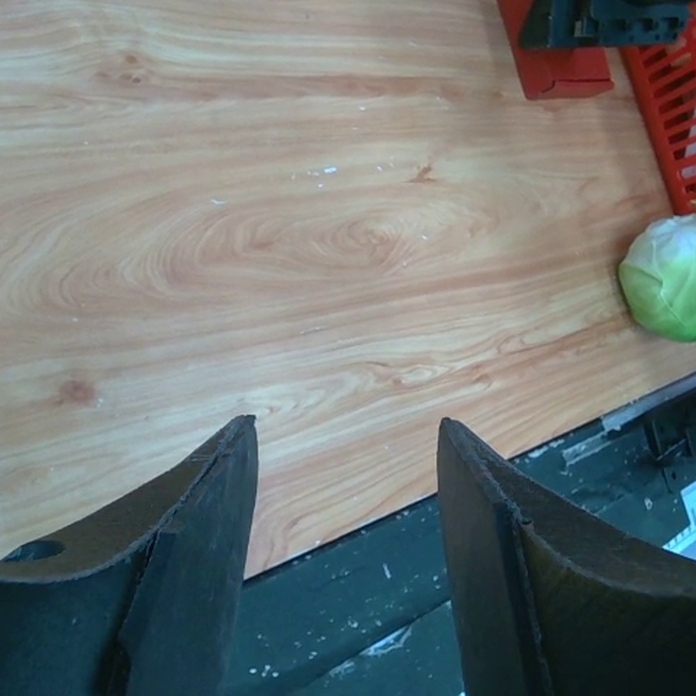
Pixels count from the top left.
Operator: Along the line the hand is pointing, how far ahead of the fingertips does the cabbage @ (685, 268) lie? Spell it out.
Robot: ten inches
Operator: If the gripper were to line up with the cabbage @ (685, 268), would it shift left or right?
Robot: right
